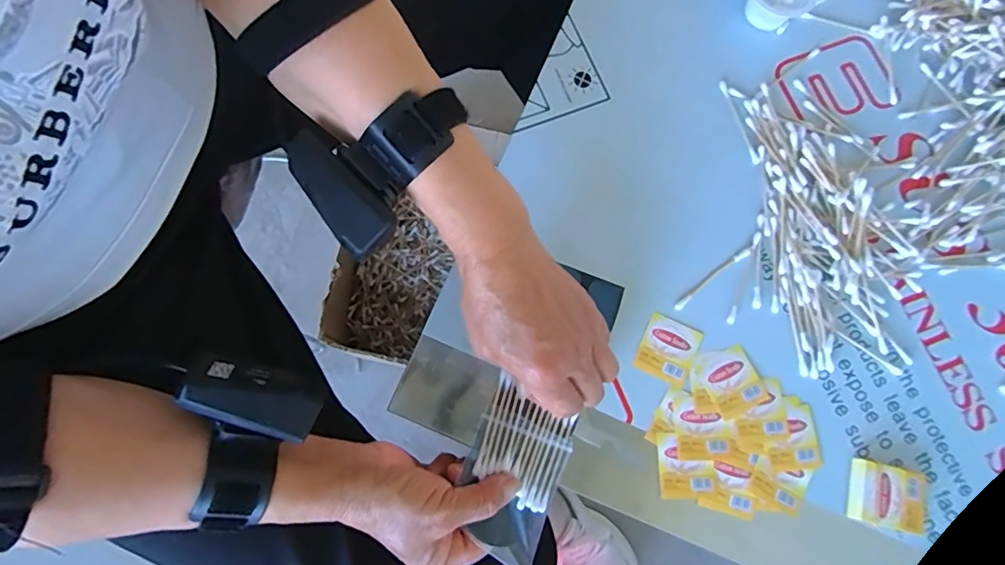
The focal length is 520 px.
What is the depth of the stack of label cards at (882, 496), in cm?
36.1
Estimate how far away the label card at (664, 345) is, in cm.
38.0
